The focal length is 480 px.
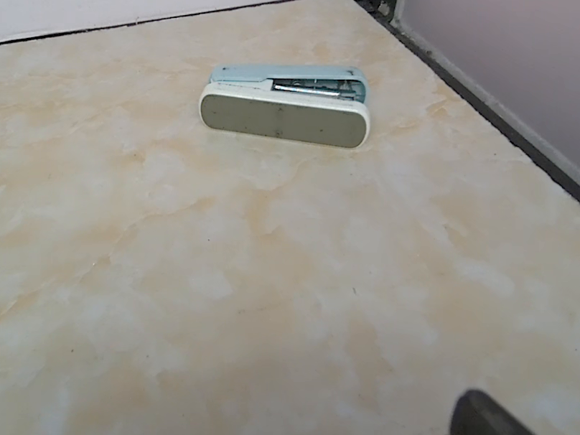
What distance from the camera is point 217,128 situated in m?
0.306

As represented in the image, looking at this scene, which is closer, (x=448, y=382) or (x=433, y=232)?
(x=448, y=382)

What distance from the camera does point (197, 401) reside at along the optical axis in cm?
19.8

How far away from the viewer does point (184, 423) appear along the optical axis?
0.632 ft

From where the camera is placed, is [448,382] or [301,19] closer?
[448,382]

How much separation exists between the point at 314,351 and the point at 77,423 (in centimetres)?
9.8

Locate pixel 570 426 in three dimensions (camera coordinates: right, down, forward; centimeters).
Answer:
(10.1, 7.0, 20.9)

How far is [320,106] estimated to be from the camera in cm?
28.6

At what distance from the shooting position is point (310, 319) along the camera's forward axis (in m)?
0.226

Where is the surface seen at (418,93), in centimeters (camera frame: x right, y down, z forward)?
(8.7, -8.3, 34.9)

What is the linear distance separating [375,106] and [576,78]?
0.459ft

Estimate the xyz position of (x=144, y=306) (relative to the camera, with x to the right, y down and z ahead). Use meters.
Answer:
(-0.068, 0.037, 0.222)

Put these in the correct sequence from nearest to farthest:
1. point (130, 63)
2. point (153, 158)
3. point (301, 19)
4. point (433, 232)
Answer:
point (433, 232)
point (153, 158)
point (130, 63)
point (301, 19)

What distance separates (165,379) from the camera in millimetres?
202

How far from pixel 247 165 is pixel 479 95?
24.3cm

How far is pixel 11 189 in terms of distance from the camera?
26.2 cm

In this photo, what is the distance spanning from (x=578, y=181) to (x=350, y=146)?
0.586 ft

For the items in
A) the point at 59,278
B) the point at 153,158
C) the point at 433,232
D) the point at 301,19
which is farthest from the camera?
the point at 301,19

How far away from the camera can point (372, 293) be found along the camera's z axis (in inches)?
9.39

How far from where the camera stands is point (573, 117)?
36.5cm

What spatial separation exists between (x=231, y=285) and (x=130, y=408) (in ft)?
0.219

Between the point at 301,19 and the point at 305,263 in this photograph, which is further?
the point at 301,19

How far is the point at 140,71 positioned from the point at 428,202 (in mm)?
223
